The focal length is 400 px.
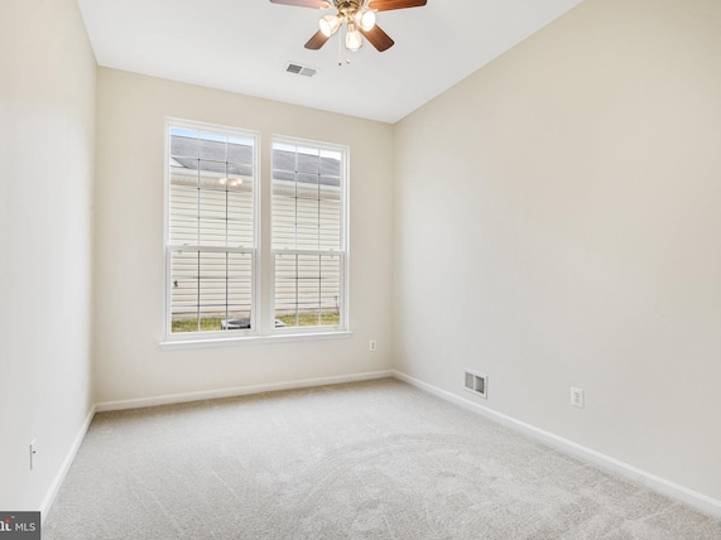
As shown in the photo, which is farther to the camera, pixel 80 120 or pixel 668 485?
pixel 80 120

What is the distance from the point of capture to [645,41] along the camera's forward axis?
2308mm

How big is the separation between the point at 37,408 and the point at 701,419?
3.25m

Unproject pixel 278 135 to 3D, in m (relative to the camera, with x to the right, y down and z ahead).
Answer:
(-0.84, -1.38, 4.10)

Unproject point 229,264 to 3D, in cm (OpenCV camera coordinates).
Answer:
(-129, -6, 393)

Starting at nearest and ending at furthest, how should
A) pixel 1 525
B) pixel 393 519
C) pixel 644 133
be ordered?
pixel 1 525 < pixel 393 519 < pixel 644 133

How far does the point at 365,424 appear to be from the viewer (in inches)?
125

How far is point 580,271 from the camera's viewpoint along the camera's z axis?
2.65 m

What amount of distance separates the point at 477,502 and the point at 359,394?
76.9 inches

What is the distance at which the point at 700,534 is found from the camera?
1871mm

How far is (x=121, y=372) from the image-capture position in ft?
11.3

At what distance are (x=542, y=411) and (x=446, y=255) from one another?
158 centimetres

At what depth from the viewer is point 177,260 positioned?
3732mm

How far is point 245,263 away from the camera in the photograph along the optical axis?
13.1 ft

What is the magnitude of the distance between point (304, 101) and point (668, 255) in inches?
132

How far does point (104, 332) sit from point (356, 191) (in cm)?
277

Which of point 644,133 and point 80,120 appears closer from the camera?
point 644,133

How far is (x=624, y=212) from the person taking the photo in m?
2.41

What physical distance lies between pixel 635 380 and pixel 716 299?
0.61 m

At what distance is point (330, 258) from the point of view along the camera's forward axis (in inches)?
175

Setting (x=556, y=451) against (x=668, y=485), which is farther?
(x=556, y=451)

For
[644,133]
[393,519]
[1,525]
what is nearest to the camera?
[1,525]

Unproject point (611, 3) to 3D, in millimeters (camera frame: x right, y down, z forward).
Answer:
(1532, -1630, 2463)
